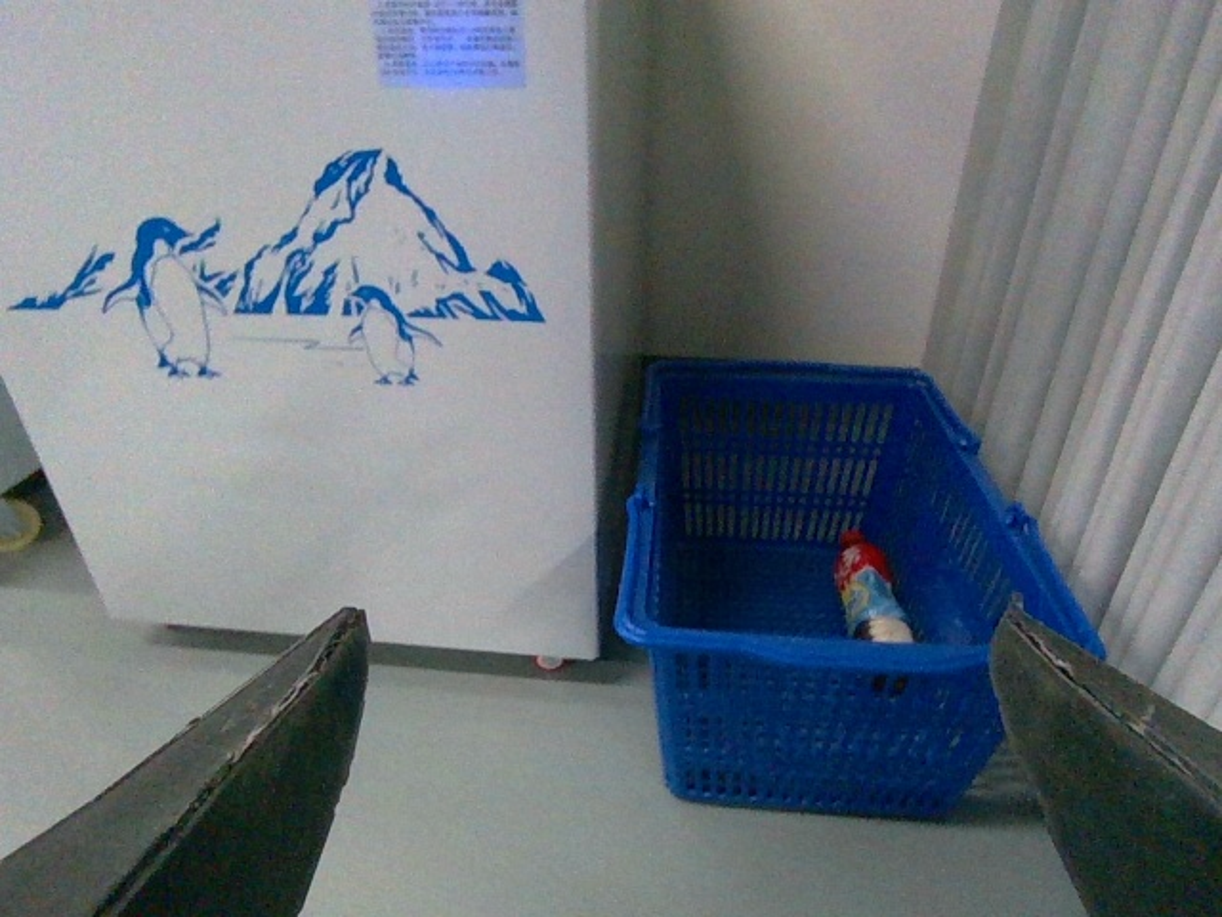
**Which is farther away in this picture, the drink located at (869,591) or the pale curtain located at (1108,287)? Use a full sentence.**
As for the drink located at (869,591) and the pale curtain located at (1108,287), the farther away is the drink.

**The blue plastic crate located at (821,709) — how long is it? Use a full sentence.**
Tip to tip, the blue plastic crate located at (821,709) measures about 46.5 centimetres.

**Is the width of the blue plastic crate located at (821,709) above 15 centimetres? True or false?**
true

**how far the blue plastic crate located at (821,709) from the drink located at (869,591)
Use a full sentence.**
A straight line from the blue plastic crate located at (821,709) to the drink located at (869,591) would be 23.8 centimetres long.

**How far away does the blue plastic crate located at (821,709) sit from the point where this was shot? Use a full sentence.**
The depth of the blue plastic crate located at (821,709) is 59.4 centimetres.

